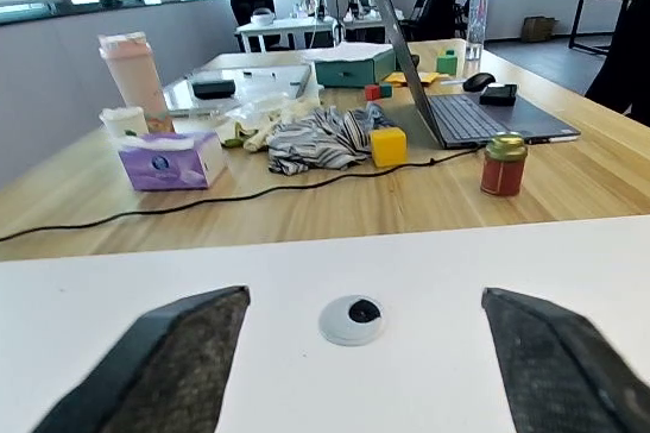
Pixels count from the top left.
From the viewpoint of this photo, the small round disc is 31.5 centimeters away.
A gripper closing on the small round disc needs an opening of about 5.5 centimeters.
